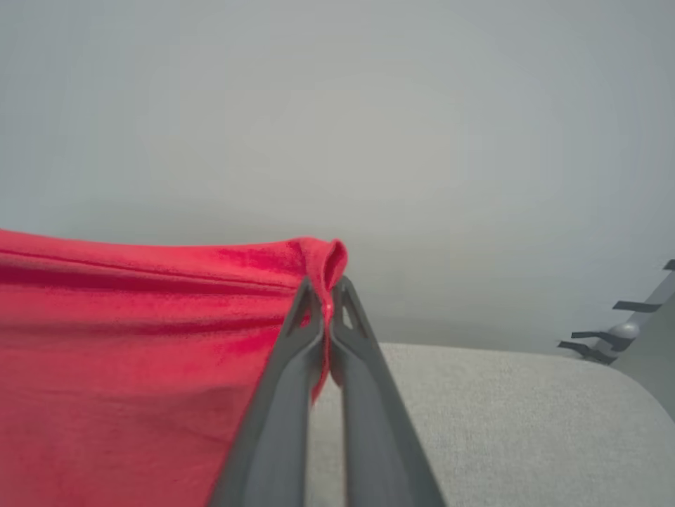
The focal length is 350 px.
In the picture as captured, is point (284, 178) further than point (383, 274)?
No

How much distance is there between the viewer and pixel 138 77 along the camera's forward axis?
1.266 ft

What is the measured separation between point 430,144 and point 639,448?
37.3 centimetres

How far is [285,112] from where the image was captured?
0.407m

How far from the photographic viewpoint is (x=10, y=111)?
0.425 metres

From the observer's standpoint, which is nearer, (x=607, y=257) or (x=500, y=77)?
(x=500, y=77)

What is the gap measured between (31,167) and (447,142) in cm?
60.7

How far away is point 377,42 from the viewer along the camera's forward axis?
0.349 metres

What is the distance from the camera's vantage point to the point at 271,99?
15.62 inches

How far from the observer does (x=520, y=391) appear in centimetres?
36.5

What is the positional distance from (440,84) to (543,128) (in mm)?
133

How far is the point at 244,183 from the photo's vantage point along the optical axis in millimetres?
482

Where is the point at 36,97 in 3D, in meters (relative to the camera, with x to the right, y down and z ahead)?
(-0.392, -0.203, 0.410)

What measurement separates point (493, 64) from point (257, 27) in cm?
24.4

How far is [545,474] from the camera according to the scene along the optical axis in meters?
0.308

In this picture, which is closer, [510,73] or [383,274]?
[510,73]

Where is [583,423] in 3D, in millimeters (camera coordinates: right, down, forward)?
(240, 166, 345)

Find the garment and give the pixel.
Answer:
(75, 353)
